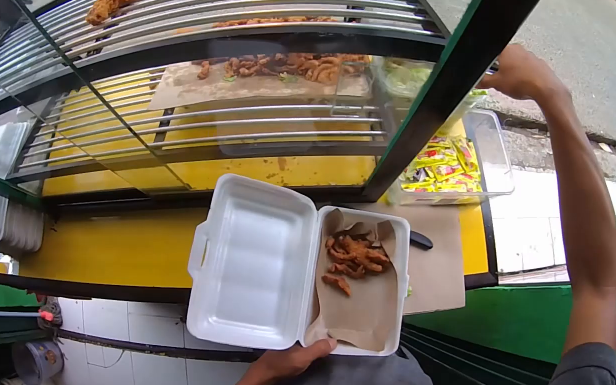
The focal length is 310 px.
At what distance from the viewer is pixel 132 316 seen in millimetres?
1193

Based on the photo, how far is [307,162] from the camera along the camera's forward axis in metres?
0.511

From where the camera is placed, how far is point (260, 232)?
0.375 metres

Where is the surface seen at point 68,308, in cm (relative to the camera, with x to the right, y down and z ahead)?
(-125.9, 58.0, 116.1)

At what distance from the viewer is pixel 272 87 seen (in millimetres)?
466

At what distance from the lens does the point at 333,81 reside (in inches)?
18.63

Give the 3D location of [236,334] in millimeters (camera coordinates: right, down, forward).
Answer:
(-80, 158, 312)

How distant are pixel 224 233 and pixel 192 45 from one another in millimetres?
267

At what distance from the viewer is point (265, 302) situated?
349 mm

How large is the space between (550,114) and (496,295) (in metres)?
0.521

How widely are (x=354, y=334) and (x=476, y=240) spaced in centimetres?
31.0

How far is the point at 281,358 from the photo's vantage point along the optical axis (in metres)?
0.331

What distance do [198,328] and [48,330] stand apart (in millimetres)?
1527

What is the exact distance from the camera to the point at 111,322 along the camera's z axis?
118.3 cm

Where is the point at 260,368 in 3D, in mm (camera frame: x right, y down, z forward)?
(-58, 221, 339)

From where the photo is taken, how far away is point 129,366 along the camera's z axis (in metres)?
1.134
